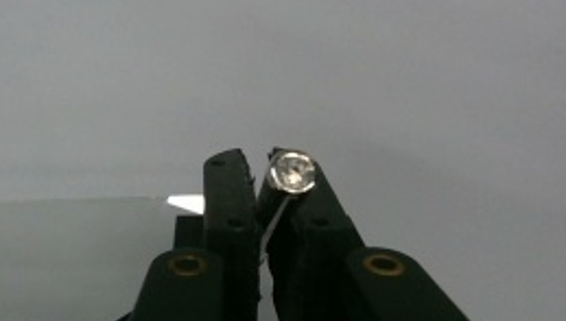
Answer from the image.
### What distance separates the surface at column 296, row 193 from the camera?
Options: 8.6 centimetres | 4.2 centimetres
8.6 centimetres

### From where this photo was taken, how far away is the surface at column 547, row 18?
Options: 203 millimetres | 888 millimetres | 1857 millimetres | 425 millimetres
203 millimetres

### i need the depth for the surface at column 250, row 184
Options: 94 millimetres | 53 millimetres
94 millimetres

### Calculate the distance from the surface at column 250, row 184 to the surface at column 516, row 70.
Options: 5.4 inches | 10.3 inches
5.4 inches

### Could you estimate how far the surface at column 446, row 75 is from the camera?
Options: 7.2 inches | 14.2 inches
7.2 inches

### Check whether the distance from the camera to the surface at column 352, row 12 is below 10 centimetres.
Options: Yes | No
No

